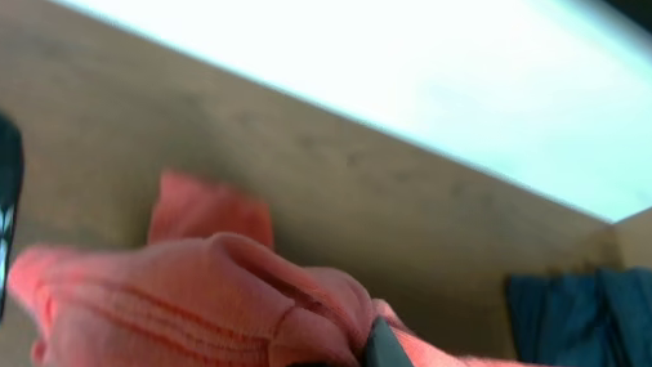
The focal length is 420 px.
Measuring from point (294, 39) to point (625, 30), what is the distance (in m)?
0.525

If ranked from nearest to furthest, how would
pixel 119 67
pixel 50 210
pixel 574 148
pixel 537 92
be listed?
pixel 50 210, pixel 119 67, pixel 537 92, pixel 574 148

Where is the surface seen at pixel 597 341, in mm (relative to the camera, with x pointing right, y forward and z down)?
(514, 756, 301)

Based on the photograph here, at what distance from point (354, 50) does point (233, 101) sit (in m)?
0.219

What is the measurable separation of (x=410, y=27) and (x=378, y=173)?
264 millimetres

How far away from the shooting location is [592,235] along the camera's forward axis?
3.284 feet

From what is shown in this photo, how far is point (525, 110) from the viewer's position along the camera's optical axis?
0.773 m

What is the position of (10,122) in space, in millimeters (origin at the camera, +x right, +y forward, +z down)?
(-383, 528, -74)

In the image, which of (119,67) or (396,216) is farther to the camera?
(396,216)

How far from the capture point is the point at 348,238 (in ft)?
2.240

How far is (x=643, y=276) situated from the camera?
0.857 metres

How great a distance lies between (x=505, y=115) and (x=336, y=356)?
80.6 centimetres

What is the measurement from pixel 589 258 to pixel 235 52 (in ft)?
2.971

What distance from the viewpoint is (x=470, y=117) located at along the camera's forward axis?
79.8 cm

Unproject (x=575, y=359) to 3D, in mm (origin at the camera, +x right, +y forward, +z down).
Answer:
(452, 724, 320)

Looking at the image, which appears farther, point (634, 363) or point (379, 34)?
point (634, 363)

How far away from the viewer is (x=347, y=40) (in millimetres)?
671

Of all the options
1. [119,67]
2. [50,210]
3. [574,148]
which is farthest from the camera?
[574,148]

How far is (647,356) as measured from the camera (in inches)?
29.74

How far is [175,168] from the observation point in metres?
0.613

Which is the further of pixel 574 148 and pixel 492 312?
pixel 574 148

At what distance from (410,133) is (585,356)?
52.9 cm

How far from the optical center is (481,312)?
73.3 cm
